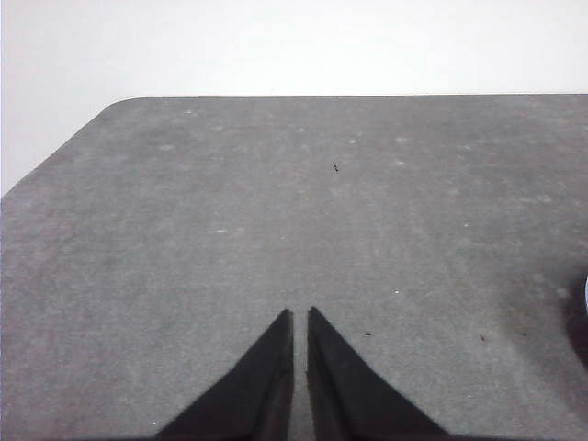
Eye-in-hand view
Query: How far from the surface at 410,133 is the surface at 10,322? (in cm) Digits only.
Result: 48.8
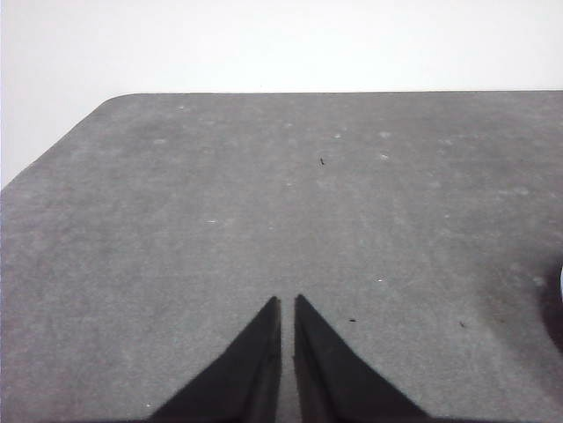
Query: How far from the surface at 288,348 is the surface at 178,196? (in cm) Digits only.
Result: 22.2
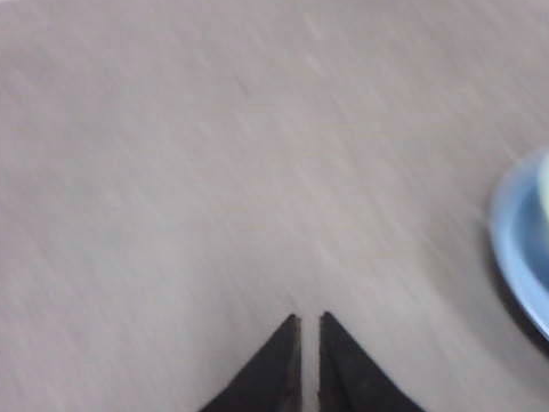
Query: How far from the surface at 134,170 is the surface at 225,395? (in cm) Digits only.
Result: 37.2
